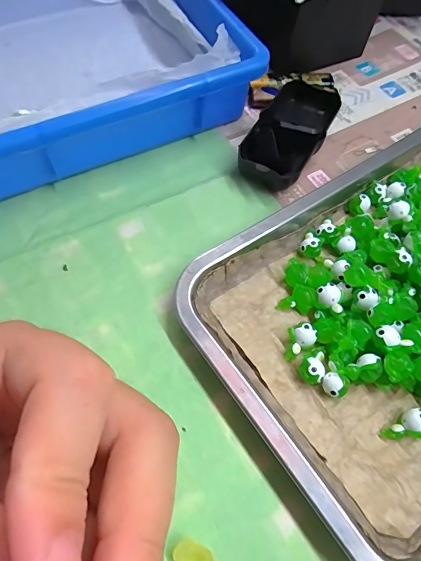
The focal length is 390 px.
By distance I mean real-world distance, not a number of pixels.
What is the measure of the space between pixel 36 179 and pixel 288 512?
0.901 feet

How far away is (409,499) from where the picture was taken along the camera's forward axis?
0.208m

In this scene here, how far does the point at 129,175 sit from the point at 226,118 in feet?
0.328

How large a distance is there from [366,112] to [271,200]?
0.141m

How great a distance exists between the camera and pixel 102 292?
0.856 feet

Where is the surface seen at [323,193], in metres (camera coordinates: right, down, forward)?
(0.082, -0.064, 0.285)

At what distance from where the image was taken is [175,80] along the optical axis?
0.275 m

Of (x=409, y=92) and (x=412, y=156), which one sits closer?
(x=412, y=156)

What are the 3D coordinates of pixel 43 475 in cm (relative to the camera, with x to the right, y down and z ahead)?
(-3.2, 3.7, 7.4)

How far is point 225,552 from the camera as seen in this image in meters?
0.199

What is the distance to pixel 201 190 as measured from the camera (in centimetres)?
30.7

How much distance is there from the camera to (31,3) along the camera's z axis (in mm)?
392

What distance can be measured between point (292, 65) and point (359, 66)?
7.7 cm

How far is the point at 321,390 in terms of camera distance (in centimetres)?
23.3

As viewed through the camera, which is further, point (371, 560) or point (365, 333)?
point (365, 333)

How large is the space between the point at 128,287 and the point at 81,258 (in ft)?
0.135

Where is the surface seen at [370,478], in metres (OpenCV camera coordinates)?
(0.087, 0.108, 0.213)

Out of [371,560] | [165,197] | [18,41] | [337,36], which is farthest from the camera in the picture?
[18,41]

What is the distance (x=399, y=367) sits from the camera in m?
0.217

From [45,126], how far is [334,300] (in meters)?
0.215

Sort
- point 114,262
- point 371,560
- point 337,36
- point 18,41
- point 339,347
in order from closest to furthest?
point 371,560 < point 339,347 < point 114,262 < point 337,36 < point 18,41

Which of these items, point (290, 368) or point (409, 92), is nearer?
point (290, 368)

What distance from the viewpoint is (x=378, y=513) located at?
20.6 centimetres
